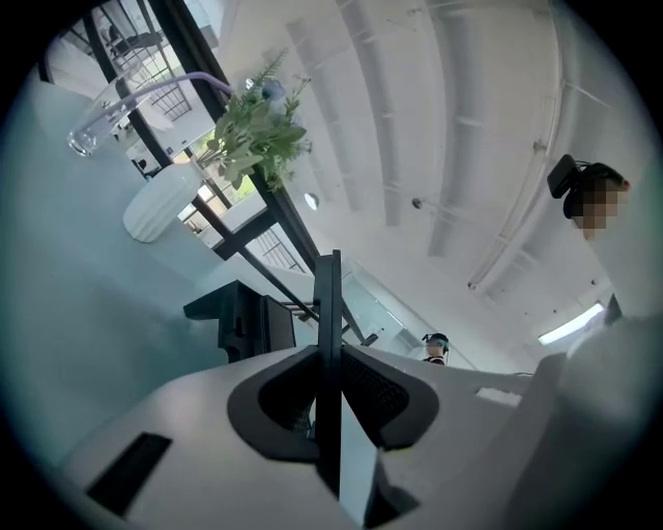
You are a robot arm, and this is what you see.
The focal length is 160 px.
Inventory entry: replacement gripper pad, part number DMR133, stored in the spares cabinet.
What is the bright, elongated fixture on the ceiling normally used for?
It is normally used for lighting the room.
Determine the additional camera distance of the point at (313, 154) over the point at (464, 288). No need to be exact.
1.3 m
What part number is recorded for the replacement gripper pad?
The recorded part number is DMR133.
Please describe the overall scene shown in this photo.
The photo is a tilted, wide-angle view of a bright indoor space with a white ceiling and dark-framed windows or glass panels. A pale surface on the left holds a clear glass-like vessel, a white rounded object and leafy greenery with bluish flowers. Black gripper parts occupy the lower centre, and two people wearing dark headgear appear towards the right.
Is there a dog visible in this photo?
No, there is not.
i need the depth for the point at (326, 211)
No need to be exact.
5.2 m
